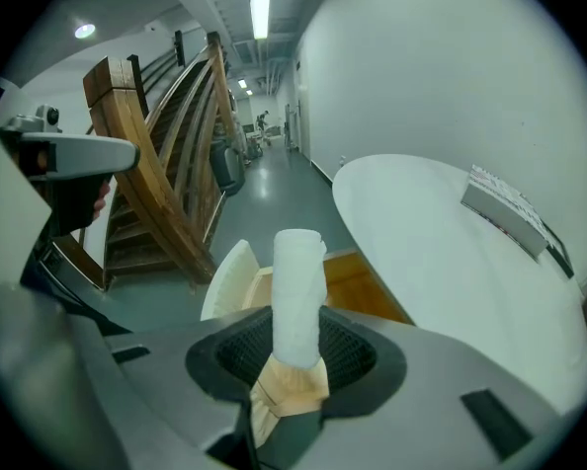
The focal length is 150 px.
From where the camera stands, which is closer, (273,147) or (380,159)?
(380,159)

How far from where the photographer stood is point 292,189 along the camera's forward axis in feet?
6.06

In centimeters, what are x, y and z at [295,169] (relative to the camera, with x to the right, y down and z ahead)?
(3.9, -109.2, 235.6)

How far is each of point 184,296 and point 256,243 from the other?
672 millimetres

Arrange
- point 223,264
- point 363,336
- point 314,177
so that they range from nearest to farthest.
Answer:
point 363,336
point 223,264
point 314,177

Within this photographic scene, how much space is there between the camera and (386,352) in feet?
0.15

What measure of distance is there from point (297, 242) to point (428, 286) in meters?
0.10

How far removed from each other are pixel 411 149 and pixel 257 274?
0.87 metres

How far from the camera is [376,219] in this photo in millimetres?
146

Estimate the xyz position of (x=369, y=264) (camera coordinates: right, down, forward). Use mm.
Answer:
(61, 24, 112)

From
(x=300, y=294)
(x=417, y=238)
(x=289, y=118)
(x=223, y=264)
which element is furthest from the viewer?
(x=289, y=118)

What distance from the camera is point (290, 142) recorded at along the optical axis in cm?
327.1

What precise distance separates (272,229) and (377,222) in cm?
120.2

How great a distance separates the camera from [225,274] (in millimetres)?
188

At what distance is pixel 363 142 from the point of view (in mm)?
941

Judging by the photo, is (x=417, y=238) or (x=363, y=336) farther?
(x=417, y=238)

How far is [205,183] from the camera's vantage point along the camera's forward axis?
1256mm

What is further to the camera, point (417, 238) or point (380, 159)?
point (380, 159)

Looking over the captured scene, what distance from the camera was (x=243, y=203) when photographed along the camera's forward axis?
5.476 ft

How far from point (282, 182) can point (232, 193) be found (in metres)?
0.69

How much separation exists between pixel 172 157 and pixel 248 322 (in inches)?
70.88

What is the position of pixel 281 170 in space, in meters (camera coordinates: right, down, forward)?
(-0.209, -1.087, 2.384)

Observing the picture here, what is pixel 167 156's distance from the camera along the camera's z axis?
0.62m
